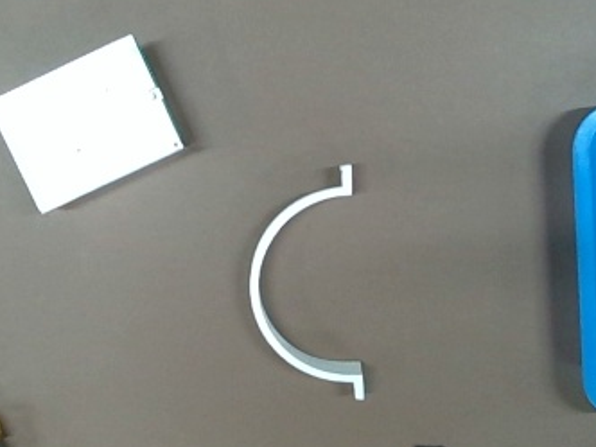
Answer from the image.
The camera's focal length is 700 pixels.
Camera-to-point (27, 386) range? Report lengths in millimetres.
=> Roughly 611 mm
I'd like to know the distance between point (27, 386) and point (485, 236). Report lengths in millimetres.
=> Roughly 425 mm
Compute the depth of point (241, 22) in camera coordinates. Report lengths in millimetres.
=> Roughly 576 mm
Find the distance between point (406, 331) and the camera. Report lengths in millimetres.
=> Roughly 616 mm
